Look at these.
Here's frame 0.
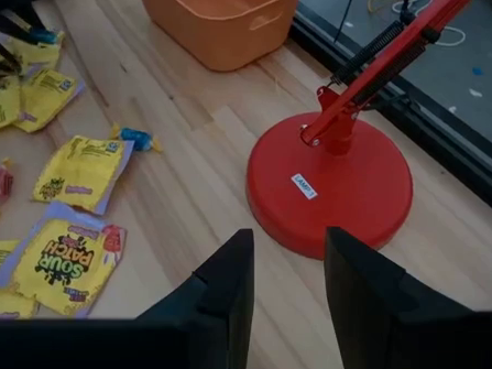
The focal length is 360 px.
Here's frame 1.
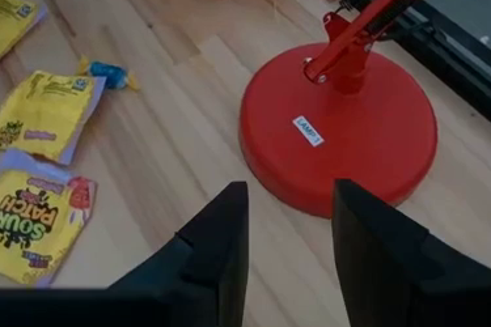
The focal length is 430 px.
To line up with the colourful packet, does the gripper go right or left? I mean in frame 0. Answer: left
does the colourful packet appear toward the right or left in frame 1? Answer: left
